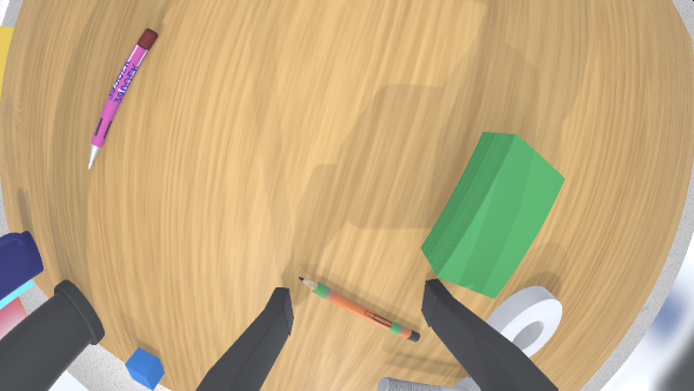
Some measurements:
What distance separates the pen located at (360,310) from the camera? Report lengths in millimetres.
Answer:
142
Say the depth of the block located at (492,214). Report lengths in millimetres.
Answer:
101
By how much does the camera's distance to point (165,312) exceed its distance to point (454,78)? Report lengths in millimetres.
Answer:
41
depth of point (318,303)
Report lengths in millimetres.
Answer:
148
What's the camera's distance to point (268,45)? Report lengths in millimetres.
Answer:
110
depth of point (269,58)
Report lengths in millimetres.
Answer:
112
How far does the camera sit from point (257,92)? Report lengths in millimetres.
Answer:
117
